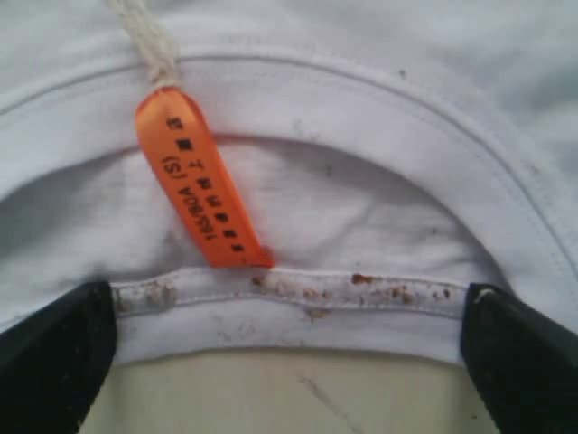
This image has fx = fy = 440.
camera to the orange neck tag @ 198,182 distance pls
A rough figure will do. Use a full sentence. The camera's distance to the orange neck tag @ 198,182 comes out to 9 centimeters.
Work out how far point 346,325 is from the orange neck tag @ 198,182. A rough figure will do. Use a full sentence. The orange neck tag @ 198,182 lies at a distance from point 346,325 of about 5 centimeters.
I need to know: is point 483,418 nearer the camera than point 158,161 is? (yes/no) no
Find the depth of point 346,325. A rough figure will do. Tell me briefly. The range from the camera to point 346,325 is 12 centimeters.
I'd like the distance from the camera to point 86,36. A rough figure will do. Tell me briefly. Point 86,36 appears at a camera distance of 10 centimeters.
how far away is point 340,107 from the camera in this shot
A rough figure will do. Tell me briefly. From the lens, point 340,107 is about 10 centimeters away.
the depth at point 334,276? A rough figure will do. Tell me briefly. The distance between the lens and point 334,276 is 11 centimeters.
